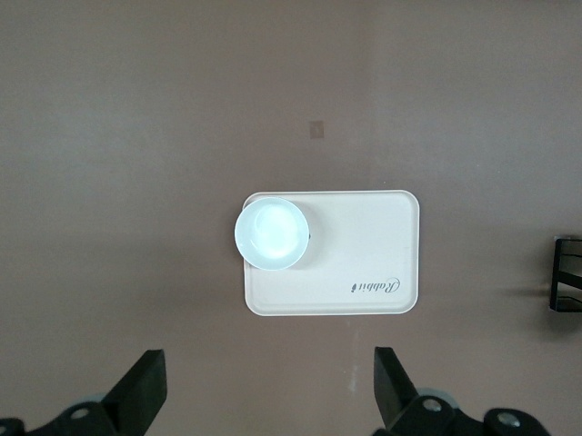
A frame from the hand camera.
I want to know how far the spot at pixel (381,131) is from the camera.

60.1 centimeters

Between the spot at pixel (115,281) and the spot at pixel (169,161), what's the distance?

23.7 centimeters

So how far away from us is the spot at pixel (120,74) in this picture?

59.4 centimeters

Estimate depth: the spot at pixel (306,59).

59.0 centimeters

